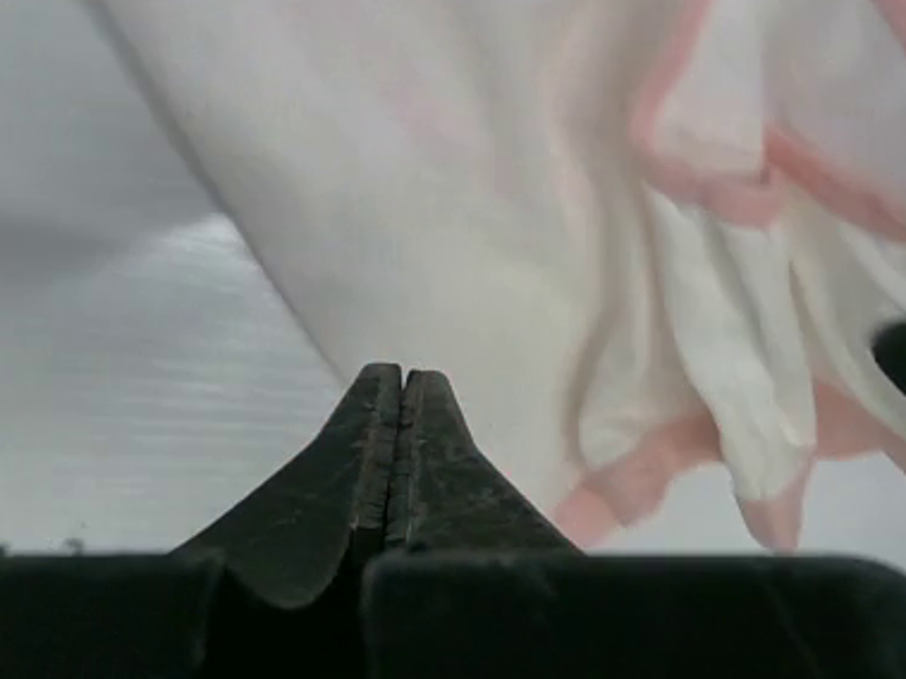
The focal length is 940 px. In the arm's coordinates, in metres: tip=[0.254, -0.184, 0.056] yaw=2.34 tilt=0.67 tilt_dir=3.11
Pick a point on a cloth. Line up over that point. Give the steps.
Cloth: at (460, 56)
Where the gripper would land: (299, 280)
Gap right in the picture ≈ 0.035 m
Gap up in the picture ≈ 0.040 m
Picture right, in the arm's axes = (cos(yaw), sin(yaw)) = (cos(2.34), sin(2.34)) = (-0.696, 0.718)
Picture up, in the arm's axes = (-sin(yaw), cos(yaw)) = (-0.718, -0.696)
Move = gap right × picture right + gap up × picture up = 0.035 × (-0.696, 0.718) + 0.040 × (-0.718, -0.696) = (-0.053, -0.003) m
Goal = tip + move = (0.254, -0.184) + (-0.053, -0.003) = (0.201, -0.187) m
Length of the move = √((-0.053)² + (-0.003)²) = 0.053 m
Lined up to begin with (within 0.02 m)? 0.053 ≥ 0.02, so no
